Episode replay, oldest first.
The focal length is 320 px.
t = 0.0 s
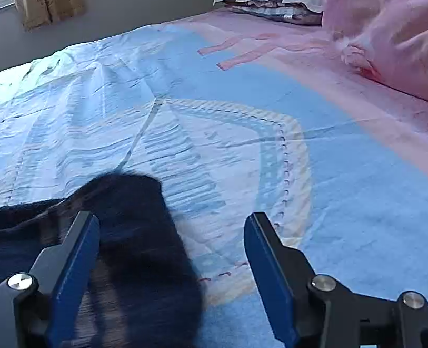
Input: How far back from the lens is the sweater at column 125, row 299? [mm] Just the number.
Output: 158
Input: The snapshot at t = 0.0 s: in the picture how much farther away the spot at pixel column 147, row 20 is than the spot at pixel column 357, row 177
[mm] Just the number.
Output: 1599
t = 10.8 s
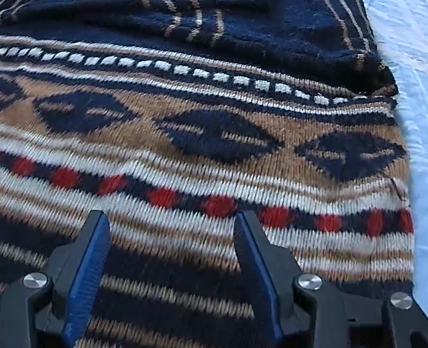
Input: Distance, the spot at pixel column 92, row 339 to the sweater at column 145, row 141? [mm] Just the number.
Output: 100
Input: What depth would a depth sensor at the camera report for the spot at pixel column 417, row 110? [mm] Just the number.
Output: 212
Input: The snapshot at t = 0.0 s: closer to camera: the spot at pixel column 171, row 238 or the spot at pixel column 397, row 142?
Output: spot at pixel column 171, row 238
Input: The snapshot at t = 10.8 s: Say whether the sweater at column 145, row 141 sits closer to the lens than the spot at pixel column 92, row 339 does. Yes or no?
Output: no
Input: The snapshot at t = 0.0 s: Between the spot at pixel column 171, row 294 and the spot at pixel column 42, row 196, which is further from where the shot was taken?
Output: spot at pixel column 42, row 196
